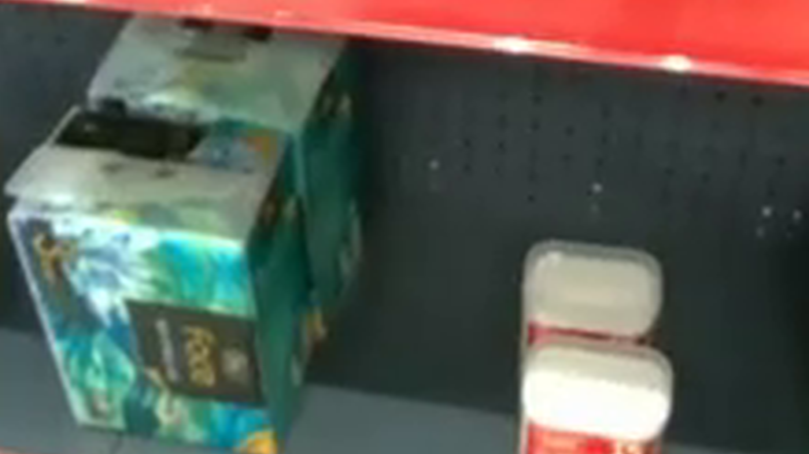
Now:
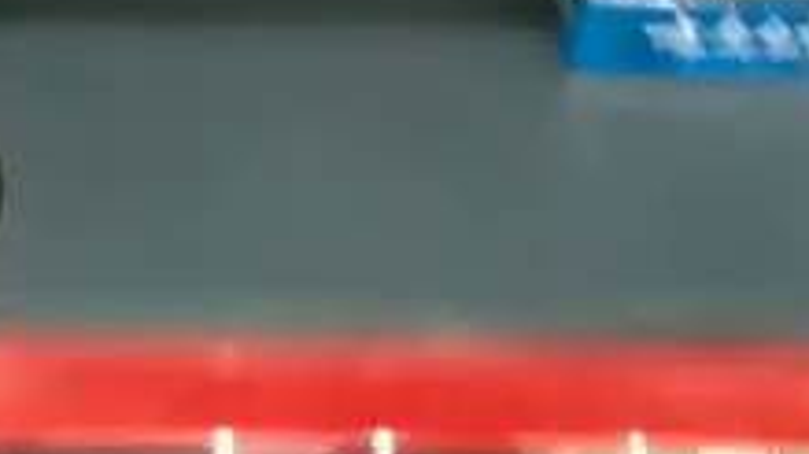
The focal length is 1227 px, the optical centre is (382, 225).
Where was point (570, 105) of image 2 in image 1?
out of view
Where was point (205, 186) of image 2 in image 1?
out of view
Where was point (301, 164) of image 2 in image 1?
out of view
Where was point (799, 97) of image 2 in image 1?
out of view
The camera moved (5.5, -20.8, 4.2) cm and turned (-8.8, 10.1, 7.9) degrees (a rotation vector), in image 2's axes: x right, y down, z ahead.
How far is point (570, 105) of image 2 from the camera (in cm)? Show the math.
Match in image 1: out of view, so can't triangulate
Depth ~ 44.2 cm
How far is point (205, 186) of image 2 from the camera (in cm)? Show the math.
Match in image 1: out of view, so can't triangulate
Depth ~ 41.4 cm
